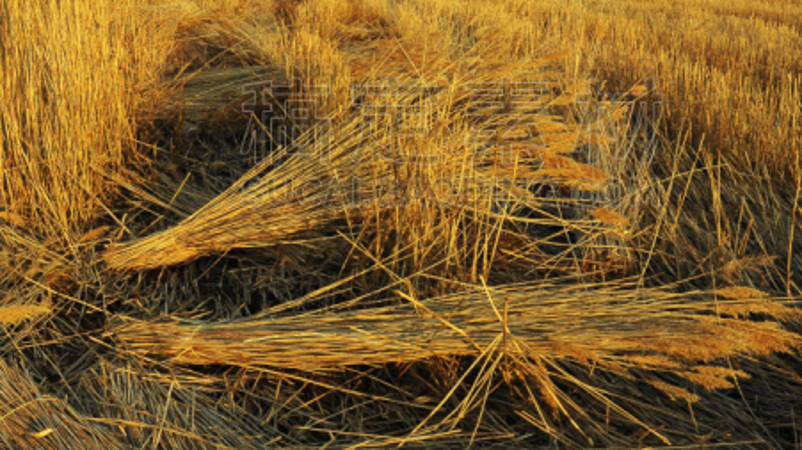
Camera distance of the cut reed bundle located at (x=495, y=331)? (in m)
2.30m

